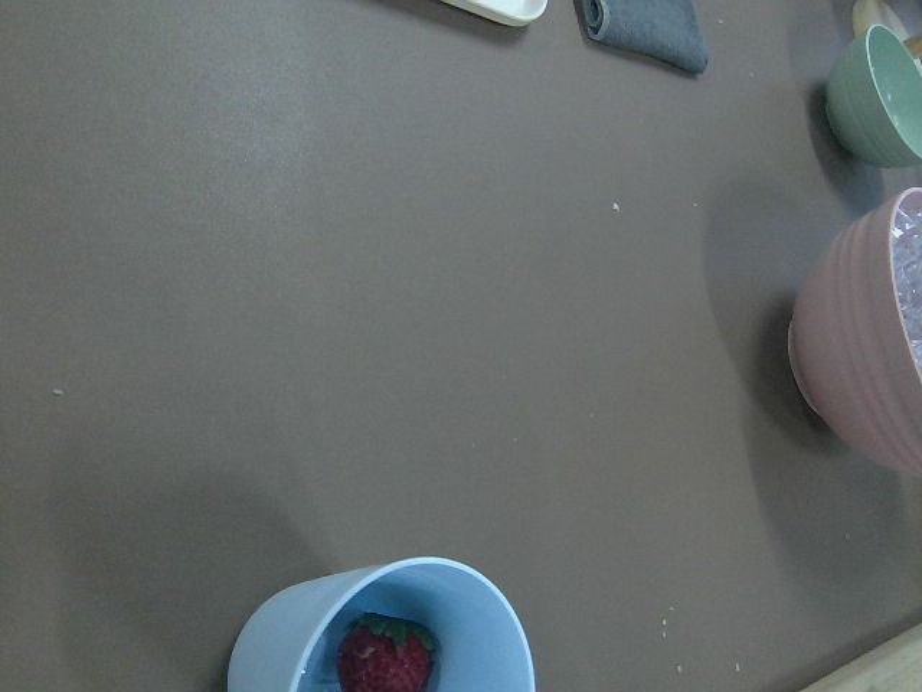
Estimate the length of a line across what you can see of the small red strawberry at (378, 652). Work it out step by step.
Physical size ≈ 3.3 cm
Edge pixels: (337, 652), (432, 652)
Size in the image = 432 − 337 = 95 px
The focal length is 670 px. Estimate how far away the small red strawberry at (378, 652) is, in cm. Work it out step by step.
Distance = focal length × physical size / size in the image = 670 × 3.3 / 95 = 23.3 cm
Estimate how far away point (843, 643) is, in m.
0.44
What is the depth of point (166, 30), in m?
0.27
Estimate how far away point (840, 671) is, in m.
0.42
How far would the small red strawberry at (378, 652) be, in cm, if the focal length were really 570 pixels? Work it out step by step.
Distance = focal length × physical size / size in the image = 570 × 3.3 / 95 = 19.8 cm
